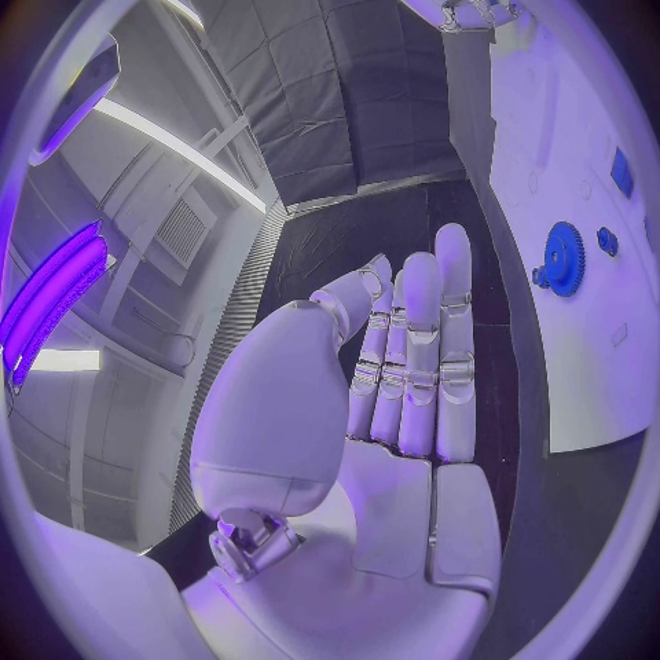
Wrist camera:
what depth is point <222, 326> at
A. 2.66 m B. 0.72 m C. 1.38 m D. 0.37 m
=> C
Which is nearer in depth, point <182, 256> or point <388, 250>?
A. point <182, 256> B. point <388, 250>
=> B
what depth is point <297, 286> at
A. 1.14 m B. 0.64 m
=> A
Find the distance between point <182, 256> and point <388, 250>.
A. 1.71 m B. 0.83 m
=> A
